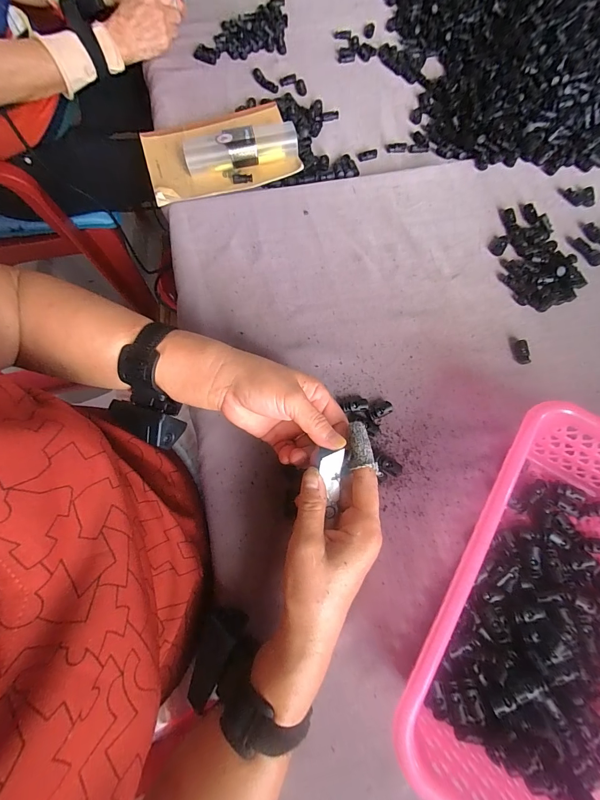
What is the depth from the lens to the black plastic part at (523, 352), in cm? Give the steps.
Opposite edges: (520, 339), (523, 364)
Physical size across the line of sight ~ 3.0 cm
Apparent size = sqrt((523 - 520)**2 + (364 - 339)**2) = 25 px
Focal length ~ 340 px
Depth = focal length * physical size / apparent size = 340 * 3.0 / 25 = 40.8 cm
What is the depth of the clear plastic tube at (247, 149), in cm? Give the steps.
Opposite edges: (183, 157), (297, 139)
Physical size across the line of sight ~ 16.2 cm
Apparent size = sqrt((297 - 183)**2 + (157 - 139)**2) = 115 px
Depth = focal length * physical size / apparent size = 340 * 16.2 / 115 = 47.9 cm
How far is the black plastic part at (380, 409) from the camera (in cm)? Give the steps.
Opposite edges: (368, 409), (392, 409)
Physical size across the line of sight ~ 2.6 cm
Apparent size = 392 - 368 = 24 px
Depth = focal length * physical size / apparent size = 340 * 2.6 / 24 = 36.8 cm
